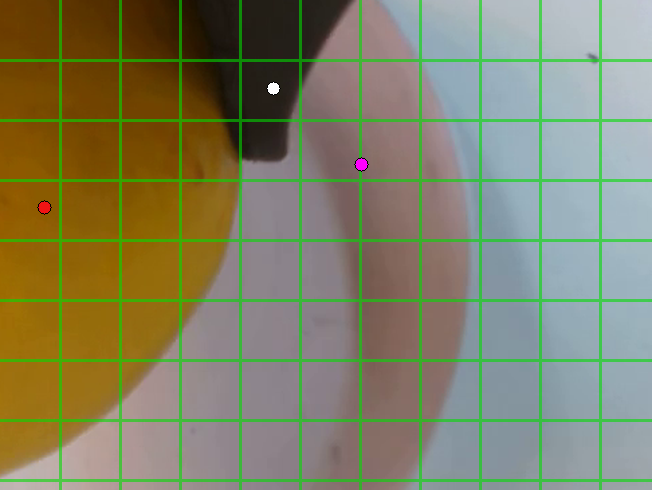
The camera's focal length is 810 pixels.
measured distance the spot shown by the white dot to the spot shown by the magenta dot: 0.094 metres
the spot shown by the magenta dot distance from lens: 0.182 metres
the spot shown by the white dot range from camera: 0.090 metres
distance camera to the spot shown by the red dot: 0.080 metres
